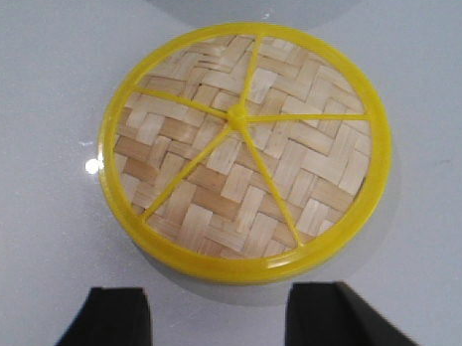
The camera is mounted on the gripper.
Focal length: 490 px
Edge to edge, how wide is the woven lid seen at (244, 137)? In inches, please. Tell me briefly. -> Probably around 8.6 inches.
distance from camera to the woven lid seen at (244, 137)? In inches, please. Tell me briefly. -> About 13.9 inches.
